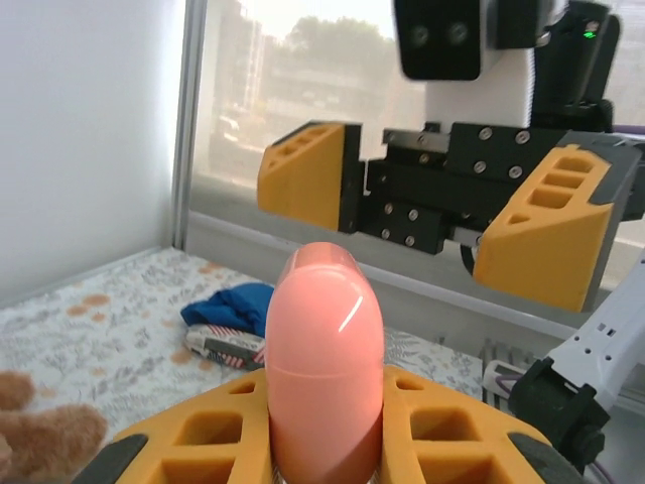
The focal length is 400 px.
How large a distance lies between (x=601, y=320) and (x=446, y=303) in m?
0.417

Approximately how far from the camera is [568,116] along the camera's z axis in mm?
229

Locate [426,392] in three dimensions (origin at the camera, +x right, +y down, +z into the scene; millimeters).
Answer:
(21, 29, 77)

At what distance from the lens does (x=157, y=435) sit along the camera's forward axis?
0.064 m

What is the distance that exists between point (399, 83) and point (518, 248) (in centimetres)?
72.5

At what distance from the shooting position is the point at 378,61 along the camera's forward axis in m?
0.761

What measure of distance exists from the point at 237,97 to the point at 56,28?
0.349m

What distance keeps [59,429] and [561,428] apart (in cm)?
47.5

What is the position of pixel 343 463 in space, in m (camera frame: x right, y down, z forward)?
(0.004, 0.038, 0.067)

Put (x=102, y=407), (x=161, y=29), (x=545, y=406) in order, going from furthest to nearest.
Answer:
(x=161, y=29) > (x=102, y=407) > (x=545, y=406)

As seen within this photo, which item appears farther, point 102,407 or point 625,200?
point 102,407

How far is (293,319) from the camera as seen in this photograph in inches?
2.57

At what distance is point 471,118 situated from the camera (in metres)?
0.194

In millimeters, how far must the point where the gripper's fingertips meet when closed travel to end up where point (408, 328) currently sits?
814

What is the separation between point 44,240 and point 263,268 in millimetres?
452

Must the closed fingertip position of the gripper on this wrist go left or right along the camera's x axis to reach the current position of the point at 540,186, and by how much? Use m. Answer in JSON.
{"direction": "right", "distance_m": 0.068}

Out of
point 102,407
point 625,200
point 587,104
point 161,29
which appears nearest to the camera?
point 625,200

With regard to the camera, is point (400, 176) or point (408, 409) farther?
point (400, 176)

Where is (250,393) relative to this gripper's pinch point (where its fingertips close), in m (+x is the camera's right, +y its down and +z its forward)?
(-0.016, -0.004, -0.014)

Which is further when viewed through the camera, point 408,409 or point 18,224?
point 18,224

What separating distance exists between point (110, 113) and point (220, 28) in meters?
0.298

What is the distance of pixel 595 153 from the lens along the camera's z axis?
0.438 feet

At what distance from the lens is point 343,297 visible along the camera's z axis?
0.215ft

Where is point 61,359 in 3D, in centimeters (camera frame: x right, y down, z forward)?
(-33.9, 15.5, 52.0)

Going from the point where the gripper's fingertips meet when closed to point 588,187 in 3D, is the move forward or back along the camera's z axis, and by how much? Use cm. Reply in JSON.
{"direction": "forward", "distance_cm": 2.6}

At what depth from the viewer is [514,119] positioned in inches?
7.14

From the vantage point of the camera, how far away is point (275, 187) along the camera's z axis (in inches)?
6.98
